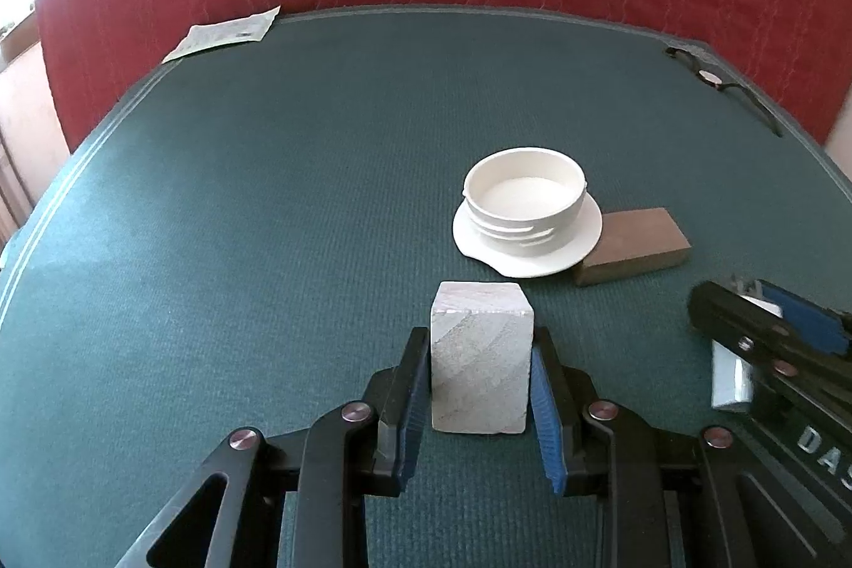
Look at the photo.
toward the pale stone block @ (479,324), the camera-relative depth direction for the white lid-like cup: closer
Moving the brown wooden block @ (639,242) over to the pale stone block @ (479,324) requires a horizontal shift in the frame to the left.
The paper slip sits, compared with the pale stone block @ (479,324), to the left in the photo.
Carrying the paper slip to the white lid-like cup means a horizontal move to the right in the frame.
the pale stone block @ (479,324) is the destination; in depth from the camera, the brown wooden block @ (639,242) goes closer
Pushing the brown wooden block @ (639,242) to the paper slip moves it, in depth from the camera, farther
